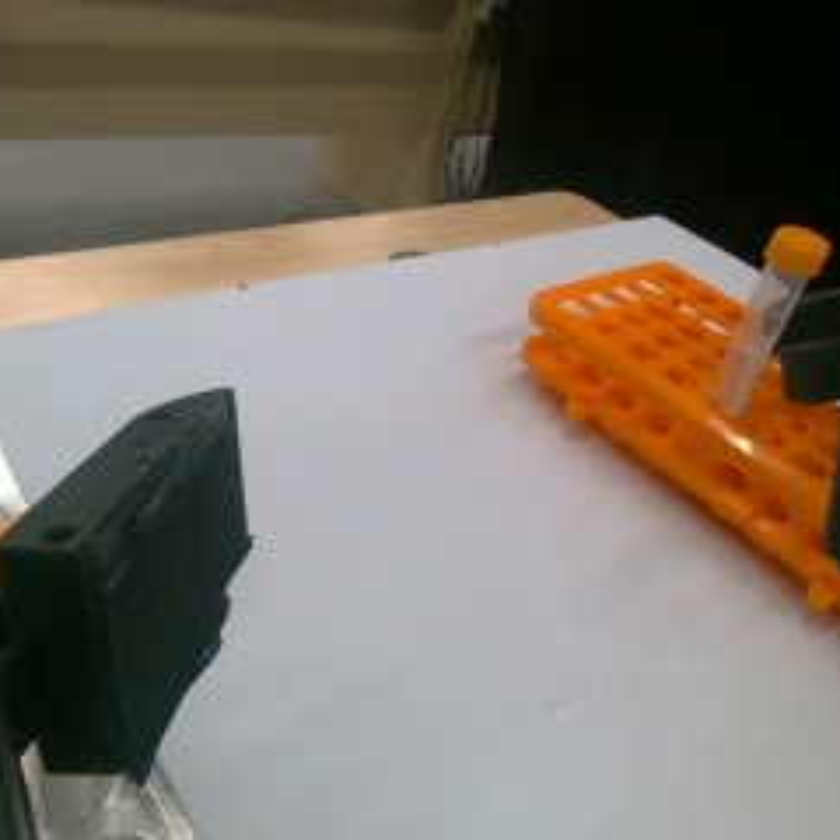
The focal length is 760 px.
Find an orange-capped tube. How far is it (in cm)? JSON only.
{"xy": [796, 253], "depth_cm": 28.2}
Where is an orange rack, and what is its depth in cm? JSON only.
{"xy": [624, 355], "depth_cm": 35.8}
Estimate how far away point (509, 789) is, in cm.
22.8
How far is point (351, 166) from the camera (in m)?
2.182
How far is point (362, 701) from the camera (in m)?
0.241
